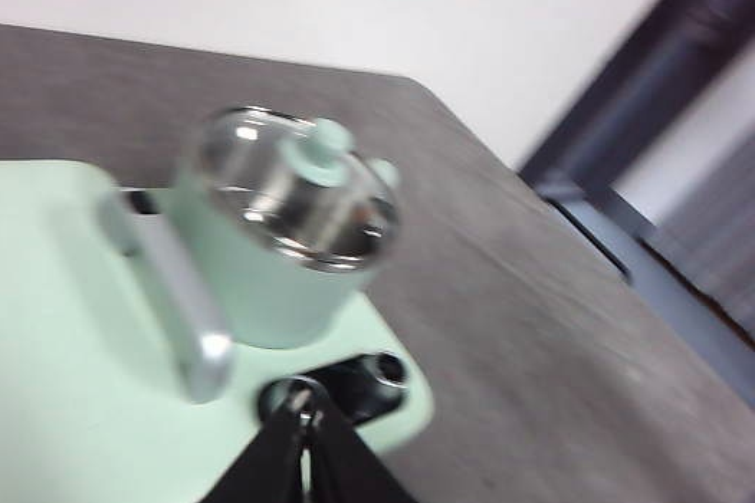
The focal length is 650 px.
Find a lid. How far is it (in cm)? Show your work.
Location: (284, 174)
Edge pixels: (205, 136), (396, 232)
Size in the image = √((396 − 205)² + (232 − 136)²) = 214 px
Actual size ≈ 14.8 cm
Distance = focal length × actual size / size in the image = 650 × 14.8 / 214 = 45.0 cm
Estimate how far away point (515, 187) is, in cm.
100.4
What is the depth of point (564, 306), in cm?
80.6
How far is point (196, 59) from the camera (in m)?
0.825
